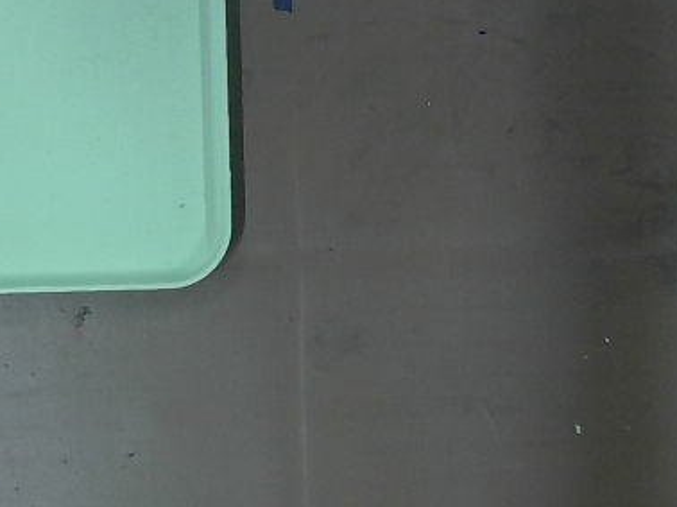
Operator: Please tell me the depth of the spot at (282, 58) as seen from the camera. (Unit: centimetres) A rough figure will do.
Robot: 46
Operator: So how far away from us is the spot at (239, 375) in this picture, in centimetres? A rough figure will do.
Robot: 46
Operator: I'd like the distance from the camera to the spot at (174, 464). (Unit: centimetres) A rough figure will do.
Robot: 45
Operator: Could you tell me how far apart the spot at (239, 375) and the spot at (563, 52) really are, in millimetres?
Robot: 251
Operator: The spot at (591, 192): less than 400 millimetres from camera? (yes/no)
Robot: No.
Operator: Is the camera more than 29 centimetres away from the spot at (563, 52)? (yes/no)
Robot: Yes.
